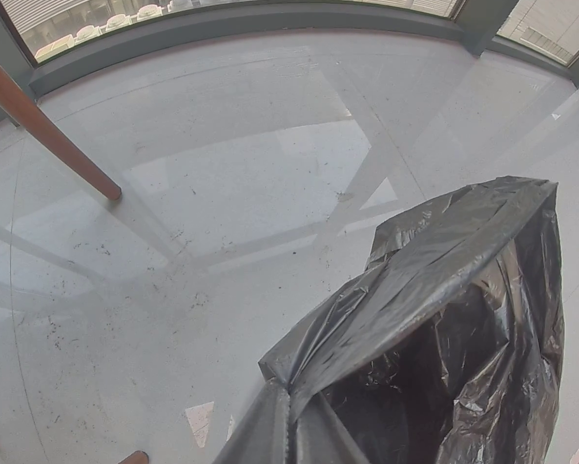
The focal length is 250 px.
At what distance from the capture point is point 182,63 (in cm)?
51.1

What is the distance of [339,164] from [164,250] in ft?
1.10

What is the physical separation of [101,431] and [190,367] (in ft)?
0.62

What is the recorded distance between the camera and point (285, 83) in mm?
519

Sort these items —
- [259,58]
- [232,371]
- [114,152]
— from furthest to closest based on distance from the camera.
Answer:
1. [259,58]
2. [114,152]
3. [232,371]

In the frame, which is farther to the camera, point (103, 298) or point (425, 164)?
point (425, 164)

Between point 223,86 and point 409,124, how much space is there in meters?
0.42

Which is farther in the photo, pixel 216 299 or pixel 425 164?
pixel 425 164

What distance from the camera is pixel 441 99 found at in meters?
0.59

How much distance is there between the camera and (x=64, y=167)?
0.39 meters

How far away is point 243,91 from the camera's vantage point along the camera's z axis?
0.50m

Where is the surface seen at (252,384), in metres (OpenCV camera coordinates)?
(-0.051, 0.212, 0.317)

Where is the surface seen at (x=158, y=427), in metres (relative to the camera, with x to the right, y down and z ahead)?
(-0.187, 0.276, 0.275)

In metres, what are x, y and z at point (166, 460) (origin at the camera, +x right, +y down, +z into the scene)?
(-0.179, 0.327, 0.258)

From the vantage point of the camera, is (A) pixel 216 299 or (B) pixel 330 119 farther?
(B) pixel 330 119

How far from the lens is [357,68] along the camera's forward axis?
577 mm

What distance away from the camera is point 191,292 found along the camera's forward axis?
13.74 inches

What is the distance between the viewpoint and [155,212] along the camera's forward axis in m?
0.38

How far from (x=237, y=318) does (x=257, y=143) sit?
30.6 centimetres

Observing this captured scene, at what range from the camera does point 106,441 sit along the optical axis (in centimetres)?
25.1

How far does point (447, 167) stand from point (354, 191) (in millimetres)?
250

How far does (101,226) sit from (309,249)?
1.145 ft

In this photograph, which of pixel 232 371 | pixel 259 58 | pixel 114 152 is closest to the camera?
pixel 232 371
